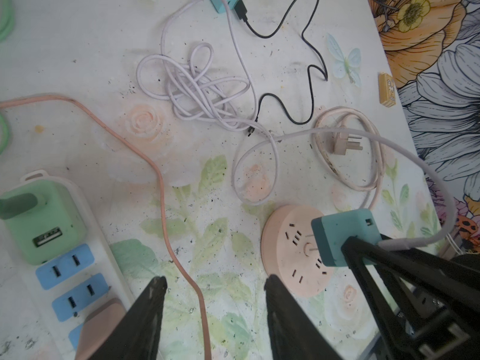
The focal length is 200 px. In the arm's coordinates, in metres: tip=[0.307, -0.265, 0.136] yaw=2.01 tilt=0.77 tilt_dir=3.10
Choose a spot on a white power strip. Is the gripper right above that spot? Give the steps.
White power strip: pixel (108, 265)
Spot straight below the gripper: (163, 251)
Error right in the picture ~ -0.049 m
Error up in the picture ~ -0.003 m
Picture right, in the arm's axes = (cos(yaw), sin(yaw)) = (cos(2.01), sin(2.01)) = (-0.425, 0.905)
Picture up, in the arm's axes = (-sin(yaw), cos(yaw)) = (-0.905, -0.425)
Move = error right * picture right + error up * picture up = -0.049 * (-0.425, 0.905) + (-0.003) * (-0.905, -0.425) = (0.024, -0.043) m
New position = tip + move = (0.307, -0.265) + (0.024, -0.043) = (0.331, -0.308) m
Length of the move = sqrt(0.024**2 + (-0.043)**2) = 0.049 m
Lined up (within 0.02 m)? 0.049 >= 0.02, so no
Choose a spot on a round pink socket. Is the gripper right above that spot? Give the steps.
Round pink socket: pixel (290, 259)
Spot straight below the gripper: (163, 251)
Error right in the picture ~ 0.140 m
Error up in the picture ~ -0.013 m
Picture right, in the arm's axes = (cos(yaw), sin(yaw)) = (cos(2.01), sin(2.01)) = (-0.425, 0.905)
Picture up, in the arm's axes = (-sin(yaw), cos(yaw)) = (-0.905, -0.425)
Move = error right * picture right + error up * picture up = 0.140 * (-0.425, 0.905) + (-0.013) * (-0.905, -0.425) = (-0.048, 0.132) m
New position = tip + move = (0.307, -0.265) + (-0.048, 0.132) = (0.259, -0.133) m
Length of the move = sqrt((-0.048)**2 + 0.132**2) = 0.140 m
Lined up (within 0.02 m)? 0.140 >= 0.02, so no
